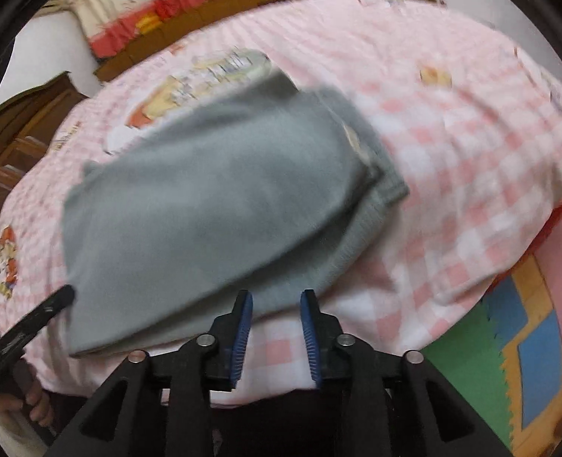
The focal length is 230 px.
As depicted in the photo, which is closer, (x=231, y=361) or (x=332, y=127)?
(x=231, y=361)

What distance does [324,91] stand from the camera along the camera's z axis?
0.151m

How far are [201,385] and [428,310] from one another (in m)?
0.141

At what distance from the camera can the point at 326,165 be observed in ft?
0.383

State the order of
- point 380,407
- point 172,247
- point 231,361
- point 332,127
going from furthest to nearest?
point 172,247
point 332,127
point 231,361
point 380,407

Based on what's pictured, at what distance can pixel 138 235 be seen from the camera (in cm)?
15.1

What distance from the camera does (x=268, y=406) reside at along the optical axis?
112 mm

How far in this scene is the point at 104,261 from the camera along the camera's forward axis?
0.155 m

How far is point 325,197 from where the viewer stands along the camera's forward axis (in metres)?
0.116

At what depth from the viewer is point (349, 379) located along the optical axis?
6.1 centimetres

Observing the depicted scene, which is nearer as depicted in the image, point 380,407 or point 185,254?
point 380,407

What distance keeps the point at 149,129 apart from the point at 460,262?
389 millimetres

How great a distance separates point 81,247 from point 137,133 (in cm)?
20.0

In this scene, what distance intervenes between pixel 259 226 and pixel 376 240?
0.215 ft

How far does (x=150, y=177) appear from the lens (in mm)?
170

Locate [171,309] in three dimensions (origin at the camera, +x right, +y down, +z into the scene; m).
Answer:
(-0.073, 0.053, 0.134)

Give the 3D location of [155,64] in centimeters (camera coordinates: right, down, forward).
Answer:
(-47.1, -63.0, 60.6)

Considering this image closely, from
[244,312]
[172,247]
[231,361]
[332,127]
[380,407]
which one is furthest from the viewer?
[172,247]

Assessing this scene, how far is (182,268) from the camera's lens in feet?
0.453

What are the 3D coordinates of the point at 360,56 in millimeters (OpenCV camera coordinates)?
(110, -239, 238)

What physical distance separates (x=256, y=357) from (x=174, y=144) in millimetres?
176

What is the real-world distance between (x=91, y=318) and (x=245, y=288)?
161 mm

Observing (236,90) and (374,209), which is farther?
(236,90)
